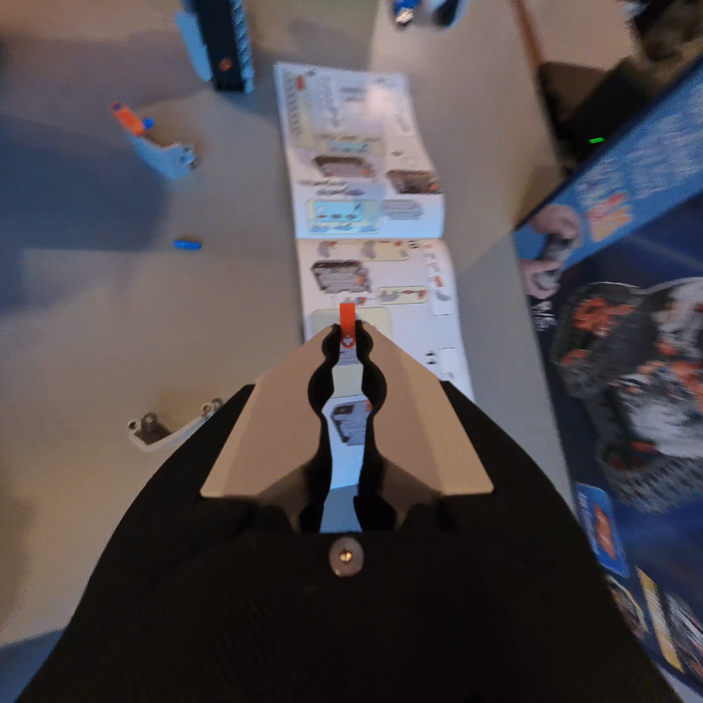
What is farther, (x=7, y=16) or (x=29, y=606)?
(x=7, y=16)

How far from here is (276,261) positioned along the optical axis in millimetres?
228

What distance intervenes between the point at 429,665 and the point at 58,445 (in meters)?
0.230

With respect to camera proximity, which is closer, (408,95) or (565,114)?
(408,95)

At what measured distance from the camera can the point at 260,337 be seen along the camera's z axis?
212 mm

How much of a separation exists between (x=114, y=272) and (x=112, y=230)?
0.109ft

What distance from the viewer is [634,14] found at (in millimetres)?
1581

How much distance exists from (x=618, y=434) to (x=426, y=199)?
0.219 m

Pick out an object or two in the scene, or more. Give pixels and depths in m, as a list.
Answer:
- big toy box [627,342]: 0.182 m

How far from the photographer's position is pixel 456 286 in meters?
0.253

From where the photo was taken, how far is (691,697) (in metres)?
0.210

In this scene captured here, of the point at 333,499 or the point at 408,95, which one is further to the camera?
the point at 408,95

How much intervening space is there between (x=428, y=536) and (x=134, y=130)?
280 millimetres

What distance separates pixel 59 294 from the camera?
0.636 feet

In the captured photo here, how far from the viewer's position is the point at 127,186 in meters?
0.218

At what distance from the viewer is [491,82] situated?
31.7cm

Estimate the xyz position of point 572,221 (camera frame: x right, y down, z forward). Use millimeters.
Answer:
(162, -95, 215)

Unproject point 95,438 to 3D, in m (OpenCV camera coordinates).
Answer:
(-0.156, 0.053, 0.180)
